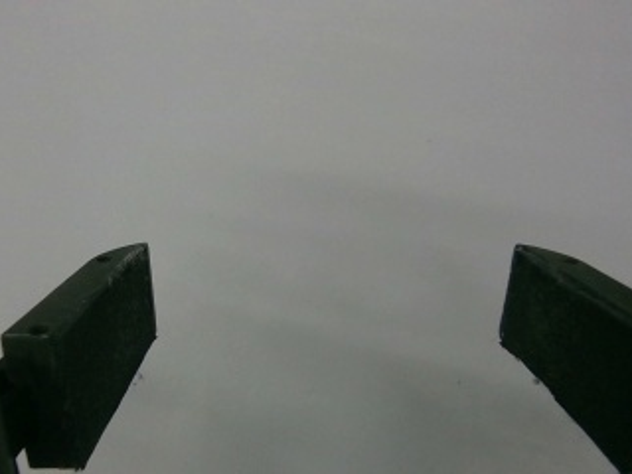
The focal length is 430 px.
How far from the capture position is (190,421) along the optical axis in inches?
4.70

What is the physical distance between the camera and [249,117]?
198 millimetres

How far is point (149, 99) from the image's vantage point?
0.205 meters

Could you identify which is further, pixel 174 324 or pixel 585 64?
pixel 585 64

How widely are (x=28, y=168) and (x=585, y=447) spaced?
0.221m

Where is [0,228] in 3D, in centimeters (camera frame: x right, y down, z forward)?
(-12.2, -0.3, 15.8)

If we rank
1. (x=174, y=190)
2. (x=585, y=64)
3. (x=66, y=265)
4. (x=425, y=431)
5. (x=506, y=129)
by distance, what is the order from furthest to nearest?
(x=585, y=64) → (x=506, y=129) → (x=174, y=190) → (x=66, y=265) → (x=425, y=431)

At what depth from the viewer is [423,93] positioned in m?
0.209

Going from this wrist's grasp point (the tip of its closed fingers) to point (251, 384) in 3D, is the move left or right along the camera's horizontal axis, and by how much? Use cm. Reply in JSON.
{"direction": "left", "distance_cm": 2.1}

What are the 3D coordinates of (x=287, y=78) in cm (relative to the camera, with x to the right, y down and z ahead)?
(-1.5, -8.0, 21.6)

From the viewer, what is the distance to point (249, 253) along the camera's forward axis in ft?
0.502

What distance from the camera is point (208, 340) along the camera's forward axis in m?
0.134

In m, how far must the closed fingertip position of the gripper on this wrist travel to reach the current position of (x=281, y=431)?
0.049

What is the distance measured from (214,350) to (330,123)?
114 mm

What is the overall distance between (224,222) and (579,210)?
13.4cm

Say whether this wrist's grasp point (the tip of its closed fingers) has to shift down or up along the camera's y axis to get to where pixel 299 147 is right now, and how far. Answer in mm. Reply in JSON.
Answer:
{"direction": "up", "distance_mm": 45}

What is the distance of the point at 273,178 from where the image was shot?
6.88 inches

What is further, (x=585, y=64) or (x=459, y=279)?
(x=585, y=64)

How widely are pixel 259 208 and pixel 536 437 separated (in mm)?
114

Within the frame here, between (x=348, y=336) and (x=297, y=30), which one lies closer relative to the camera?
(x=348, y=336)

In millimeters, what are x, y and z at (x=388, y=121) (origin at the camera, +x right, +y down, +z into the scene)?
(32, -52, 196)

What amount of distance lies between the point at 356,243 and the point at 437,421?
2.49 inches

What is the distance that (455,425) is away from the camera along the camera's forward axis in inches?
4.77

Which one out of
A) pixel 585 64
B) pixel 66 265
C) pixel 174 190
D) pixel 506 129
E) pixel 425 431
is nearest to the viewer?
pixel 425 431

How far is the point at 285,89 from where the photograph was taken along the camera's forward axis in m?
0.210

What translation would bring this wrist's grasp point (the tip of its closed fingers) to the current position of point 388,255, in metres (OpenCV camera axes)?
(0.023, 0.000, 0.041)

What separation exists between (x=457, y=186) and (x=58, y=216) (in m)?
0.157
